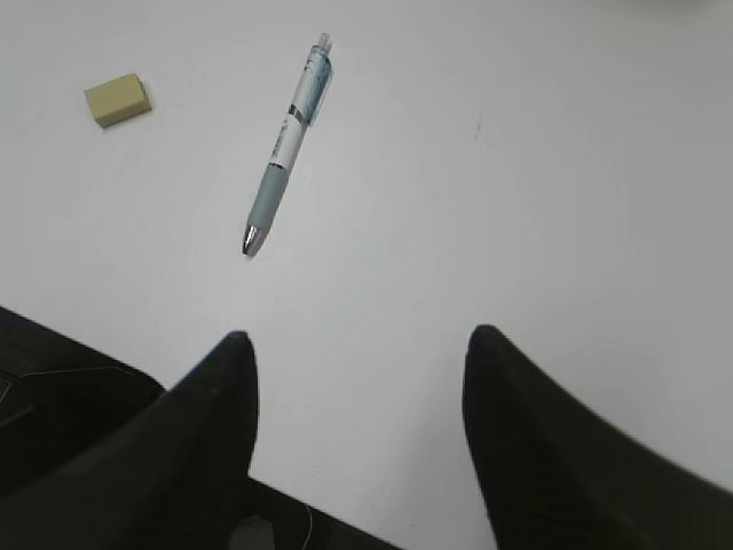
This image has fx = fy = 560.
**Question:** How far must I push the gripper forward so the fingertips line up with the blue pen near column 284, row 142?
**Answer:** about 225 mm

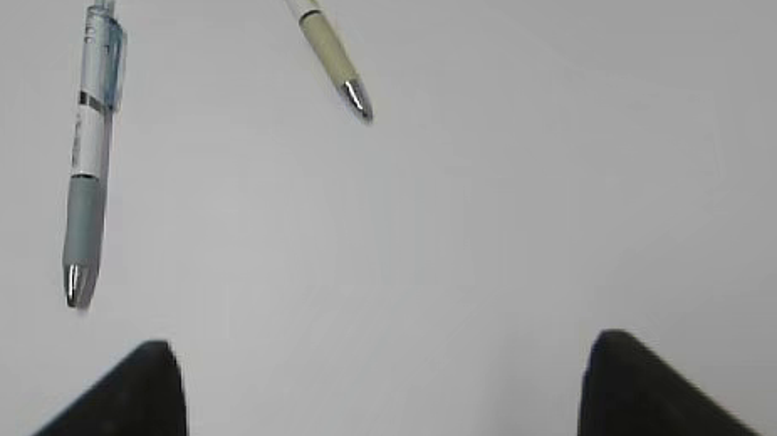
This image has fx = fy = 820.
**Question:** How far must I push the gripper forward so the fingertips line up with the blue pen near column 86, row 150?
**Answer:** about 230 mm

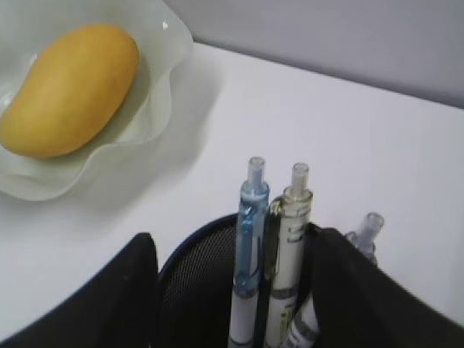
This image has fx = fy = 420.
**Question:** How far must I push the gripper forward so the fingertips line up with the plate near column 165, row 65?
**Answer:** about 212 mm

